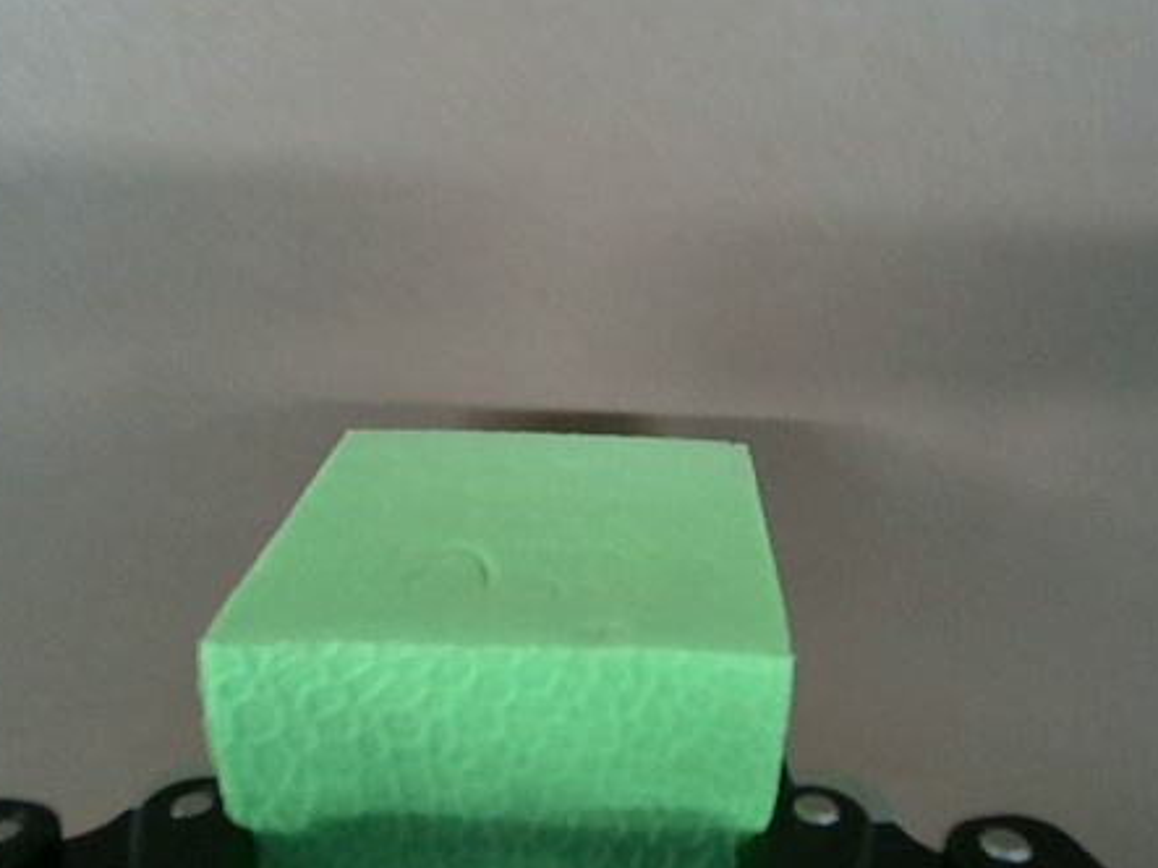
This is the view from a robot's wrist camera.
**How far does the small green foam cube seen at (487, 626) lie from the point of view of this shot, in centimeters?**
10.1 cm.

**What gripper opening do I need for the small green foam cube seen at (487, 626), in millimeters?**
58 mm.

